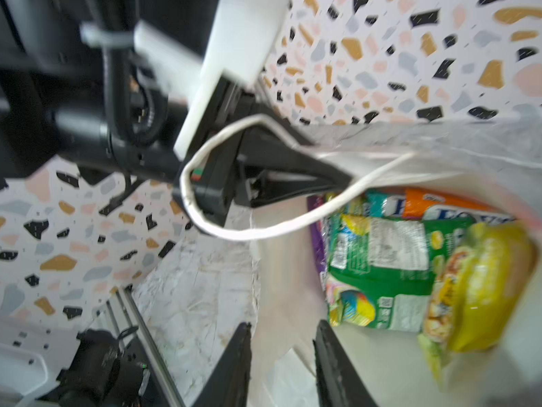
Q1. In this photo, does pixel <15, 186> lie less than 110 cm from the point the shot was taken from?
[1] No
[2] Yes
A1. [2]

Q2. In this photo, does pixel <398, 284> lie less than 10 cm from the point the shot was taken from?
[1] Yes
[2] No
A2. [2]

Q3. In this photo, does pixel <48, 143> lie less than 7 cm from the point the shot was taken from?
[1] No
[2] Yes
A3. [1]

